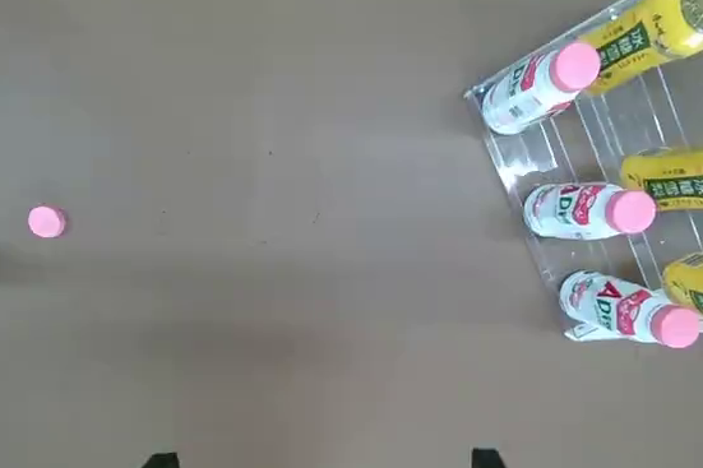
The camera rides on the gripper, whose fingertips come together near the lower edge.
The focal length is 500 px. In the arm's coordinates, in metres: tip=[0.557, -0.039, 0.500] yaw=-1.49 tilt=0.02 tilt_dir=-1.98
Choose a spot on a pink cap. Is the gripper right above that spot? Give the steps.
Pink cap: pixel (576, 65)
Where the gripper would land: (344, 275)
Gap right in the picture ≈ 0.205 m
Gap up in the picture ≈ 0.202 m
Picture right, in the arm's axes = (cos(yaw), sin(yaw)) = (cos(-1.49), sin(-1.49)) = (0.081, -0.997)
Picture up, in the arm's axes = (-sin(yaw), cos(yaw)) = (0.997, 0.081)
Move = gap right · picture right + gap up · picture up = 0.205 · (0.081, -0.997) + 0.202 · (0.997, 0.081) = (0.218, -0.188) m
Goal = tip + move = (0.557, -0.039) + (0.218, -0.188) = (0.775, -0.227) m
Distance to move = √(0.218² + (-0.188)²) = 0.288 m
Lined up (within 0.02 m)? 0.288 ≥ 0.02, so no
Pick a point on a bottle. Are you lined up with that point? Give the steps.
Bottle: pixel (541, 87)
Where the gripper would land: (344, 275)
Gap right in the picture ≈ 0.186 m
Gap up in the picture ≈ 0.192 m
Picture right, in the arm's axes = (cos(yaw), sin(yaw)) = (cos(-1.49), sin(-1.49)) = (0.081, -0.997)
Picture up, in the arm's axes = (-sin(yaw), cos(yaw)) = (0.997, 0.081)
Move = gap right · picture right + gap up · picture up = 0.186 · (0.081, -0.997) + 0.192 · (0.997, 0.081) = (0.206, -0.170) m
Goal = tip + move = (0.557, -0.039) + (0.206, -0.170) = (0.763, -0.209) m
Distance to move = √(0.206² + (-0.170)²) = 0.267 m
Lined up (within 0.02 m)? 0.267 ≥ 0.02, so no
